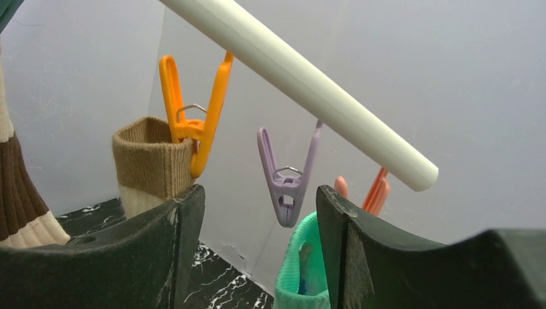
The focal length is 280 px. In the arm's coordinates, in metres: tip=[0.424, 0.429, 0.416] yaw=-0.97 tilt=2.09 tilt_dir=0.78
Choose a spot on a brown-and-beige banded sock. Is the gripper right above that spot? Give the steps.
Brown-and-beige banded sock: pixel (147, 164)
Going straight down, the gripper lands at: (258, 190)
Error right in the image ≈ -0.052 m
Error up in the image ≈ -0.020 m (measured parallel to the ground, though from here the point appears above the landing spot)
Image right, in the arm's axes = (cos(yaw), sin(yaw)) = (cos(-0.97), sin(-0.97)) = (0.565, -0.825)
Image up, in the arm's axes = (-sin(yaw), cos(yaw)) = (0.825, 0.565)
Move = error right × image right + error up × image up = -0.052 × (0.565, -0.825) + (-0.020) × (0.825, 0.565) = (-0.046, 0.032) m
Target = tip + move = (0.424, 0.429) + (-0.046, 0.032) = (0.378, 0.461) m
Distance to move = √((-0.046)² + 0.032²) = 0.056 m
Lined up (within 0.02 m)? 0.056 ≥ 0.02, so no
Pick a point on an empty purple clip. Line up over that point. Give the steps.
Empty purple clip: pixel (284, 183)
Going straight down, the gripper lands at: (258, 190)
Error right in the image ≈ 0.013 m
Error up in the image ≈ 0.002 m
Image right, in the arm's axes = (cos(yaw), sin(yaw)) = (cos(-0.97), sin(-0.97)) = (0.565, -0.825)
Image up, in the arm's axes = (-sin(yaw), cos(yaw)) = (0.825, 0.565)
Move = error right × image right + error up × image up = 0.013 × (0.565, -0.825) + 0.002 × (0.825, 0.565) = (0.009, -0.010) m
Target = tip + move = (0.424, 0.429) + (0.009, -0.010) = (0.433, 0.419) m
Distance to move = √(0.009² + (-0.010)²) = 0.013 m
Lined up before the move (within 0.02 m)? 0.013 < 0.02, so yes
